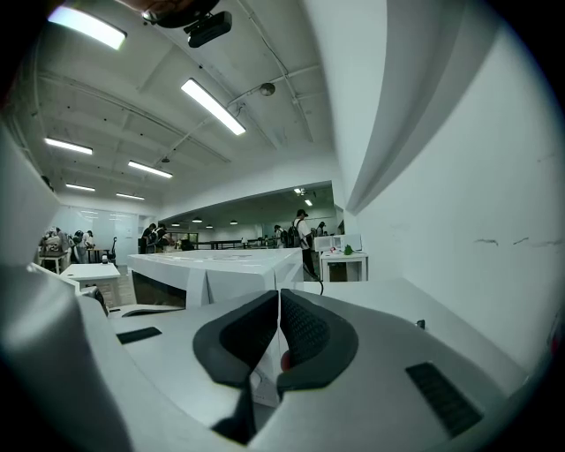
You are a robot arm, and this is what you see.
Operator: Estimate the true distance between the point at (x=313, y=285) and the point at (x=380, y=278). Round it.
Robot: 0.8m
Operator: Estimate the distance between the camera and the point at (x=327, y=192). Round it.
Robot: 4.4m
Operator: Depth to the point at (x=380, y=278), please. Round it.
Robot: 1.0m
Operator: Please tell me the depth of the point at (x=305, y=118) as seen from the camera. Round it.
Robot: 2.0m
Operator: between the point at (x=297, y=139) and the point at (x=313, y=285) which is further from camera
Robot: the point at (x=297, y=139)
Operator: How long would a straight line from the point at (x=297, y=139) to the point at (x=305, y=118) be? Round it.
Robot: 0.8m
